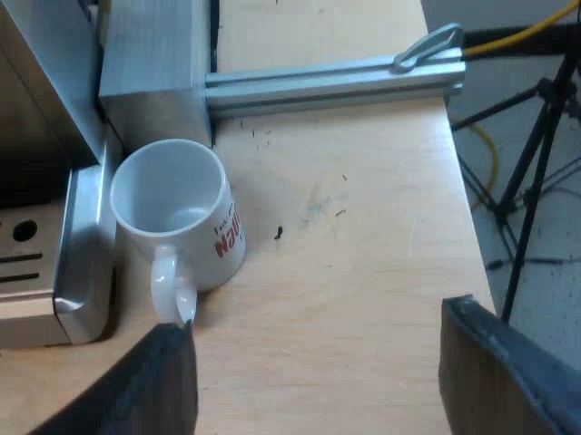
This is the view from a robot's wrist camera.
[request] How far from the camera would you say the wooden table at column 363, row 236 is? Give it in inches. Number only.
[reply] 18.2
[request] Which is at a greater distance from the camera, the point at column 410, row 244 or the point at column 488, row 357?
[reply] point at column 410, row 244
[request] From the camera, how far is the steel coffee machine at column 83, row 273? Give it in inches. Number only.
[reply] 15.9
[request] how far away is the point at column 306, row 317 from the camera in this shot
Give it in inches. Number only.
[reply] 16.9
